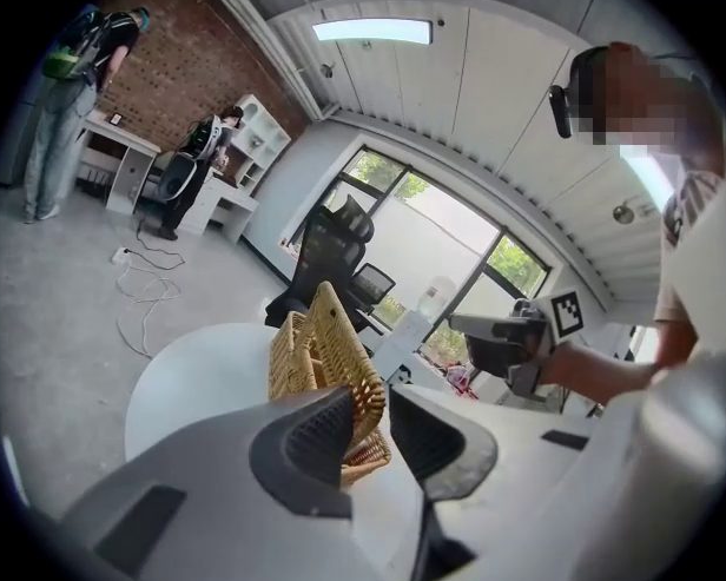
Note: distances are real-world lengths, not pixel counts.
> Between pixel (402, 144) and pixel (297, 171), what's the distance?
approx. 1.73 meters
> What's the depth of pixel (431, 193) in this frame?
approx. 2.41 meters
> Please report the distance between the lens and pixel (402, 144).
approx. 2.18 meters
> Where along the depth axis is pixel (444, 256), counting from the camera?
approx. 2.36 meters
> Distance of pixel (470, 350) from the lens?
approx. 0.23 meters
